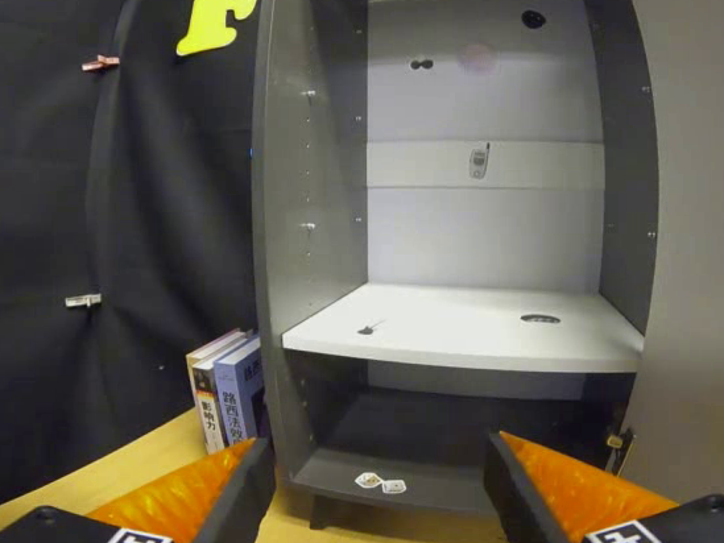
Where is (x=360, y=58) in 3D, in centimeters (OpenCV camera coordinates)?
(-0.4, -34.8, 53.7)

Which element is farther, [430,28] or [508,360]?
[430,28]

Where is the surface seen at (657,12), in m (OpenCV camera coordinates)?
(0.232, -0.230, 0.209)

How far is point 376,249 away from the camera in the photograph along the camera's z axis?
0.61 meters

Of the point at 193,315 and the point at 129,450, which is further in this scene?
the point at 193,315

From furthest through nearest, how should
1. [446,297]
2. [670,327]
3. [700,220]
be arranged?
[446,297], [670,327], [700,220]

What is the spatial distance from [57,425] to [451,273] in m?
1.11

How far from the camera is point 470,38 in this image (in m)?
0.52

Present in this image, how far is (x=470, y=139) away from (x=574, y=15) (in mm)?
289

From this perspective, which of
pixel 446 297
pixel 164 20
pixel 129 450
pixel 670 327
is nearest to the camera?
pixel 670 327

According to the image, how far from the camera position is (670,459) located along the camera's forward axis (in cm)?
21.8

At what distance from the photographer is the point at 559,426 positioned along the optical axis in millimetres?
496

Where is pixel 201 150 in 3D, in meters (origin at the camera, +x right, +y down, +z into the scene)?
(-0.371, -0.309, 0.880)

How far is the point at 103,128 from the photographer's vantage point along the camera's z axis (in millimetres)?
908

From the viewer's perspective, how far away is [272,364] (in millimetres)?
398

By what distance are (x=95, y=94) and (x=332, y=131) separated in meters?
0.89

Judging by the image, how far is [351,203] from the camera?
537 millimetres

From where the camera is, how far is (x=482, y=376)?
61.1 cm

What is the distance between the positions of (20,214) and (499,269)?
1.05 m

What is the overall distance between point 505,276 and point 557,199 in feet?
0.46

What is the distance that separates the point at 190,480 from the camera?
0.11 meters

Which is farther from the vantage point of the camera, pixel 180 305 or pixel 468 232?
pixel 180 305

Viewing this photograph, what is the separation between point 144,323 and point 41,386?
0.37 m
